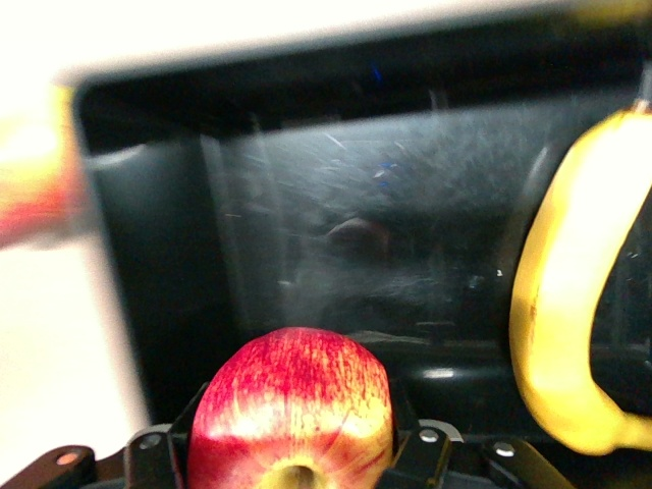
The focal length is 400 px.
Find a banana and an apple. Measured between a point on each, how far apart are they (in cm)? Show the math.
Banana: at (598, 191), depth ~ 18.1 cm
Apple: at (292, 415), depth ~ 11.0 cm
Difference in the image plane ~ 15.3 cm
Depth difference = 18.1 - 11.0 = 7.1 cm
Straight-line distance = sqrt(difference in the image plane**2 + depth difference**2) = sqrt(15.3**2 + 7.1**2) = 16.9 cm
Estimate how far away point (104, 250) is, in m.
0.160
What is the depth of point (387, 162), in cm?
22.4
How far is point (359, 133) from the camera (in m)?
0.222
